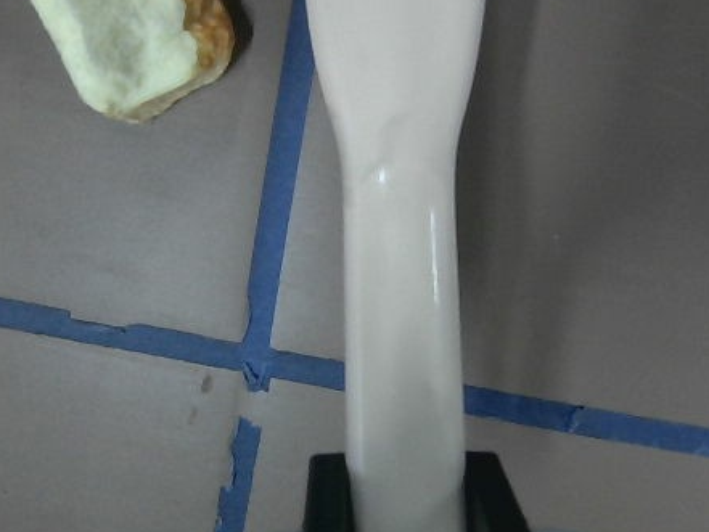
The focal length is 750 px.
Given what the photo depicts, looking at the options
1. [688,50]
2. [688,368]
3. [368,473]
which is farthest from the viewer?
[688,368]

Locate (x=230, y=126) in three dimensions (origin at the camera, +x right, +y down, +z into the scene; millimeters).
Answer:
(-39, -44, 234)

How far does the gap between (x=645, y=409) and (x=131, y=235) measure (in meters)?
0.178

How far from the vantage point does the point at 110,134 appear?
0.774 feet

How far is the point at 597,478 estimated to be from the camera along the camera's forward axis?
0.837 ft

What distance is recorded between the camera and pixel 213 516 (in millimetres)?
262

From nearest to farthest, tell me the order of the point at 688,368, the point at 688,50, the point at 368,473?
the point at 368,473
the point at 688,50
the point at 688,368

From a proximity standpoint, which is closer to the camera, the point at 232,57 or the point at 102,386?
the point at 232,57

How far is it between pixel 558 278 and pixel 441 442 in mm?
110

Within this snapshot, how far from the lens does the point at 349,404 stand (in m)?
0.152

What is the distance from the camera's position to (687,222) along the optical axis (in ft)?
0.777

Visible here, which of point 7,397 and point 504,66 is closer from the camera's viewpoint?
point 504,66

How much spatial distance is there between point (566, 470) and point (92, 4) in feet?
0.675

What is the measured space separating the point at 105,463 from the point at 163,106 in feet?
0.408

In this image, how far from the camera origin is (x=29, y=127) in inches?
9.30

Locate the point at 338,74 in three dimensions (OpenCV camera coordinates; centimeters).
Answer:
(-0.3, -4.0, 15.4)

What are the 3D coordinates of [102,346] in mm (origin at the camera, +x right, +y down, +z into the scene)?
(-84, 27, 250)

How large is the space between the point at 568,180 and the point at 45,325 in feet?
0.580

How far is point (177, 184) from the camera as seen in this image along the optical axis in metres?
0.239

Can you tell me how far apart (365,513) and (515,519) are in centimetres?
3.1

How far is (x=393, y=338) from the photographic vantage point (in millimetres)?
149

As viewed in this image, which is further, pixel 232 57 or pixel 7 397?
pixel 7 397

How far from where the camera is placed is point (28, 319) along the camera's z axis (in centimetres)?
24.9
